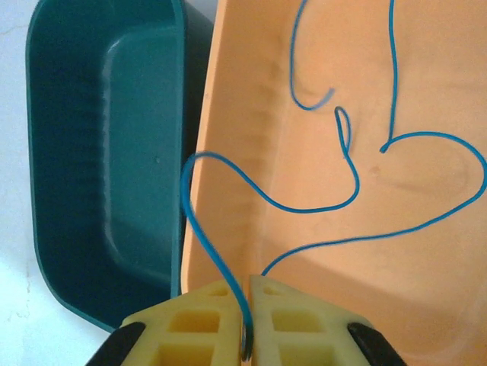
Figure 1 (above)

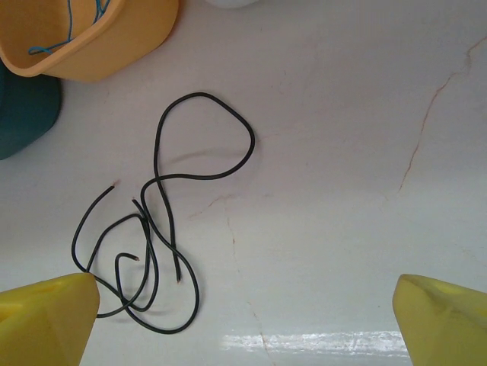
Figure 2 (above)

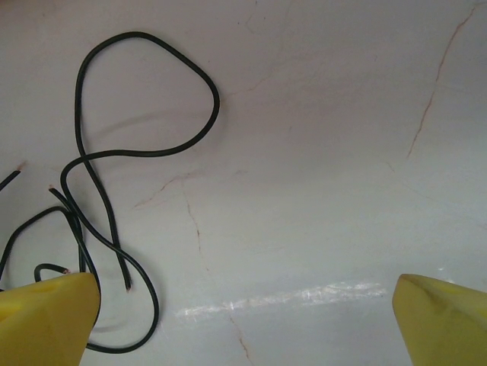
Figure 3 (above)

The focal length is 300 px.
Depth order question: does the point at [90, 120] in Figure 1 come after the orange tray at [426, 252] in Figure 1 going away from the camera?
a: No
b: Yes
b: Yes
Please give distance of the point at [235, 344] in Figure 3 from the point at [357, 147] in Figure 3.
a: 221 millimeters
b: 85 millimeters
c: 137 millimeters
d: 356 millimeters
c: 137 millimeters
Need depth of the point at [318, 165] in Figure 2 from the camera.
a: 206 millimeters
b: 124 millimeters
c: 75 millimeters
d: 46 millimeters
a: 206 millimeters
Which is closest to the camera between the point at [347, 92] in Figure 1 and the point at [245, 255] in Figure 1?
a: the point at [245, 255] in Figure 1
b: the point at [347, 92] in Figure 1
b: the point at [347, 92] in Figure 1
